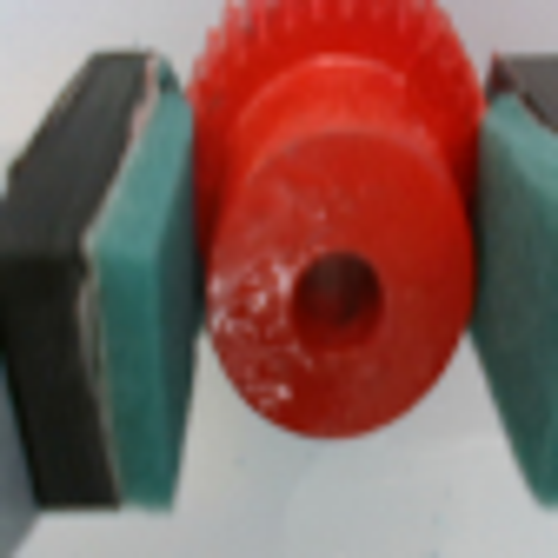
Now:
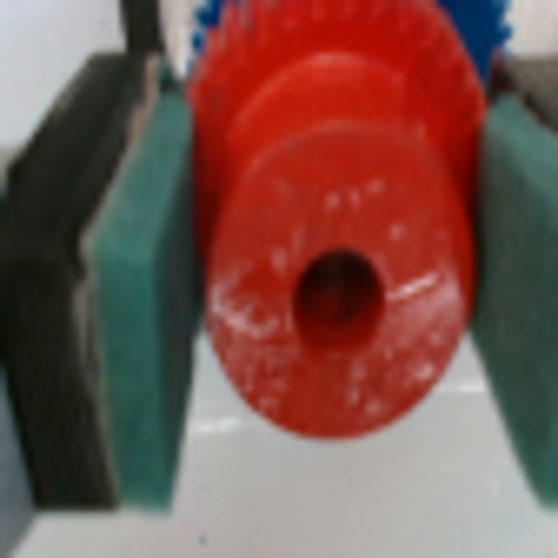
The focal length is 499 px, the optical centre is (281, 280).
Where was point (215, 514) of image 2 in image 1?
out of view
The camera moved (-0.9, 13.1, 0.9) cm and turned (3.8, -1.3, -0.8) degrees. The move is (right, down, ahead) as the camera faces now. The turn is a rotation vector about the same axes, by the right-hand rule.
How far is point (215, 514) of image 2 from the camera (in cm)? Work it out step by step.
Match in image 1: out of view, so can't triangulate
Estimated depth ≈ 40.3 cm
